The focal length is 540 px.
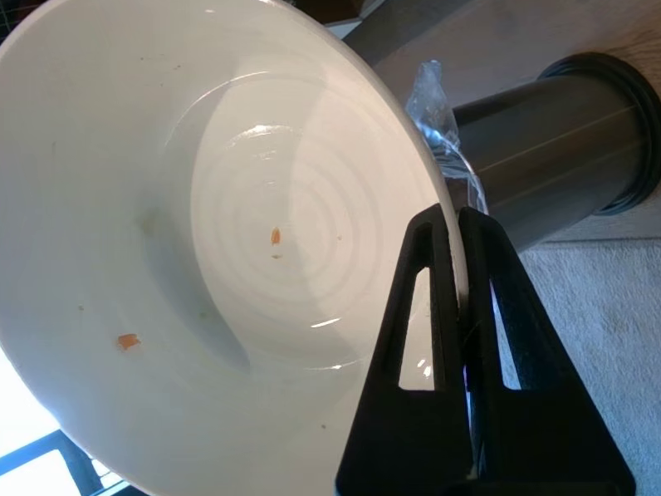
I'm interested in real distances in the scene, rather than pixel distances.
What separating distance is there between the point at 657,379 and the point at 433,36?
691 millimetres

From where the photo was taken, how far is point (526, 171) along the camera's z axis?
537 millimetres

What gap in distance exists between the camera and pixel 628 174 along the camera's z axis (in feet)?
2.05

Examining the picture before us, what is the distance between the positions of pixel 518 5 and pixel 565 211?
1.165 ft

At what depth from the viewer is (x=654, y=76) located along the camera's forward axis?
1.973 ft

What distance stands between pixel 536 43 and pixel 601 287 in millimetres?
387

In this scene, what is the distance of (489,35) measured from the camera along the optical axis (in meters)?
0.82

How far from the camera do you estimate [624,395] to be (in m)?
0.83

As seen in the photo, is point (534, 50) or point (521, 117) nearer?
point (521, 117)

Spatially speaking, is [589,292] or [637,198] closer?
[637,198]

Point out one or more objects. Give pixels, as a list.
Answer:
- dish (152,215)

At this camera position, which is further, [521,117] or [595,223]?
[595,223]

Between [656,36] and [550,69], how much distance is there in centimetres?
14.7

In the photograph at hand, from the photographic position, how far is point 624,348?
0.79 metres

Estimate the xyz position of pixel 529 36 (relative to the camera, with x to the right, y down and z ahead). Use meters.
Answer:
(0.294, -0.314, 0.755)

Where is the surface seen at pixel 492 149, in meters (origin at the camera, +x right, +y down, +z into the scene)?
(0.165, -0.100, 0.528)

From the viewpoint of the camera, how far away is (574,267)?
82.7 cm

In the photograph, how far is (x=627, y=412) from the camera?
0.83 metres
